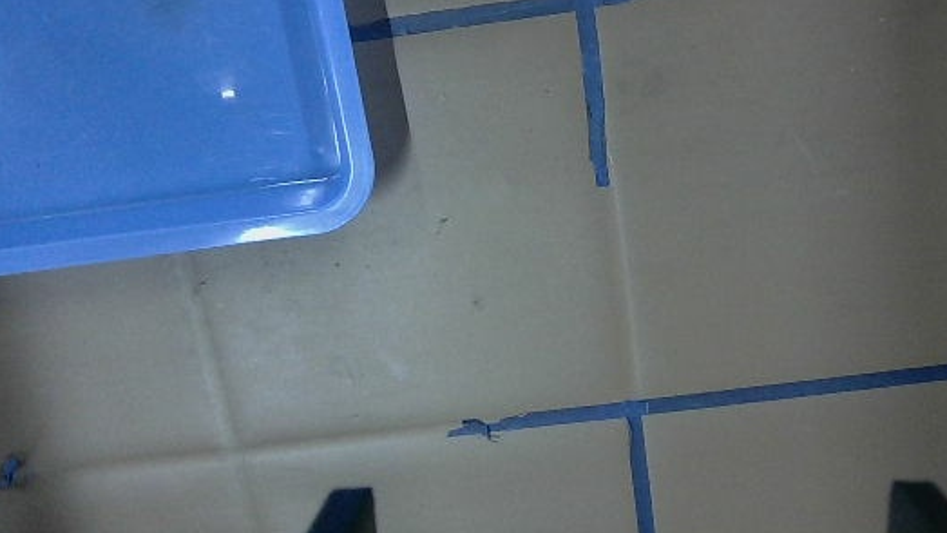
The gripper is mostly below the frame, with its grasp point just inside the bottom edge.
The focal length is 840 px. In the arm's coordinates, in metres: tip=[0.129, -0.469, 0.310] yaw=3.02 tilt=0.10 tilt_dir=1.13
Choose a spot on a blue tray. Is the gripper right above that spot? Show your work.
Blue tray: pixel (172, 107)
Where the gripper would land: (606, 197)
Offset right in the image ≈ -0.237 m
Offset up in the image ≈ 0.054 m
Image right, in the arm's axes = (cos(yaw), sin(yaw)) = (cos(3.02), sin(3.02)) = (-0.993, 0.121)
Image up, in the arm's axes = (-sin(yaw), cos(yaw)) = (-0.121, -0.993)
Move = offset right × image right + offset up × image up = -0.237 × (-0.993, 0.121) + 0.054 × (-0.121, -0.993) = (0.229, -0.082) m
New position = tip + move = (0.129, -0.469) + (0.229, -0.082) = (0.358, -0.551) m
Length of the move = √(0.229² + (-0.082)²) = 0.243 m
Lined up (within 0.02 m)? 0.243 ≥ 0.02, so no
